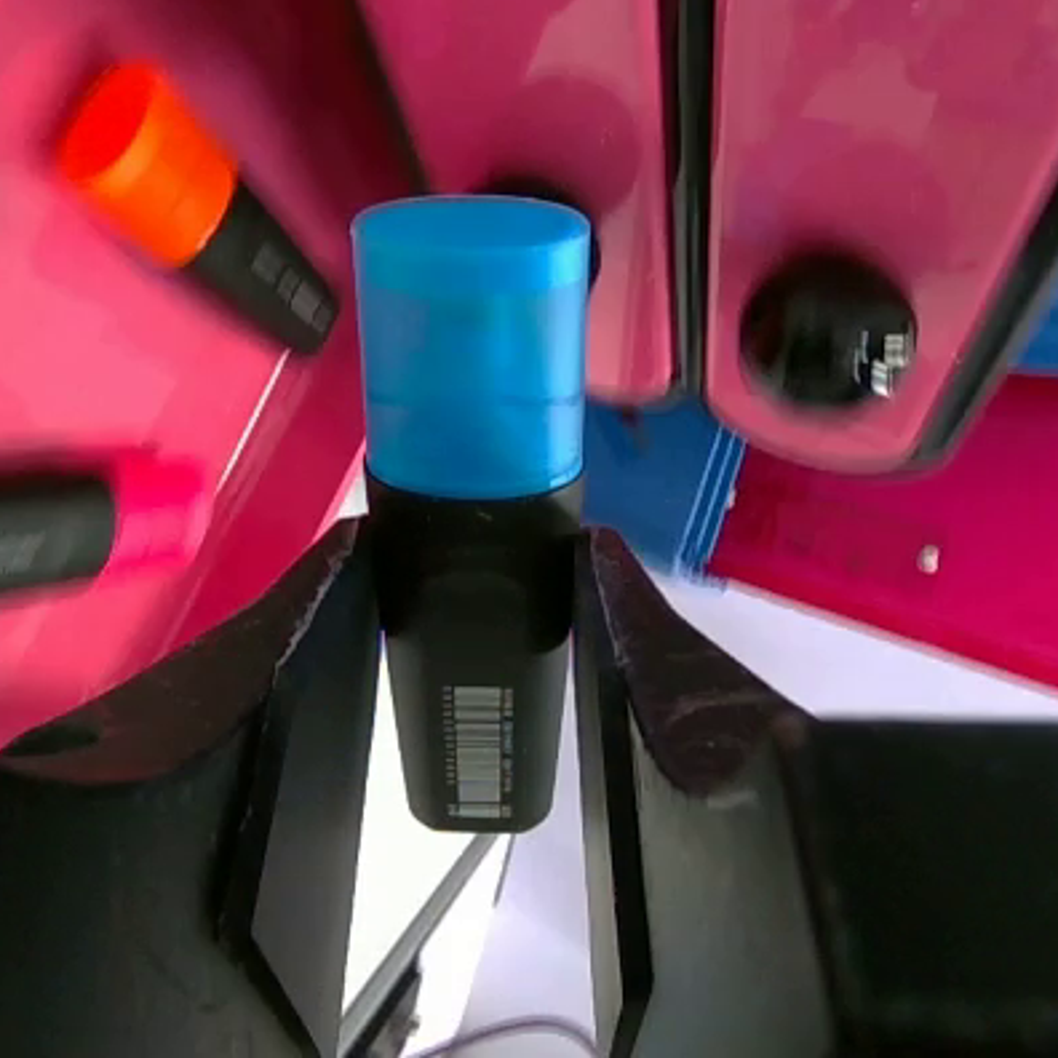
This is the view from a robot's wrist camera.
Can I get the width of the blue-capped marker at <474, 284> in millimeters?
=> 27 millimetres
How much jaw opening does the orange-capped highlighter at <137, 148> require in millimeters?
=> 24 millimetres
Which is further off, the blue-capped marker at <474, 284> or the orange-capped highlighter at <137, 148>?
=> the orange-capped highlighter
